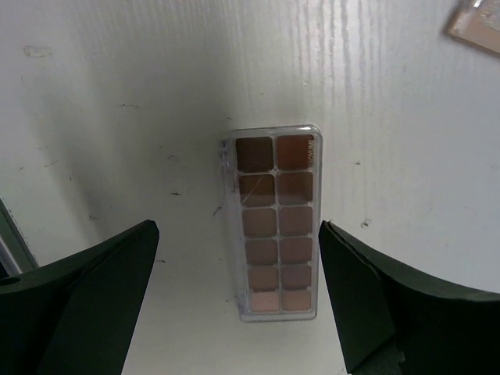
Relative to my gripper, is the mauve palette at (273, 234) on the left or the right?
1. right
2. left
1.
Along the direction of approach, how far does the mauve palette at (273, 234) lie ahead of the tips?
0.014 m
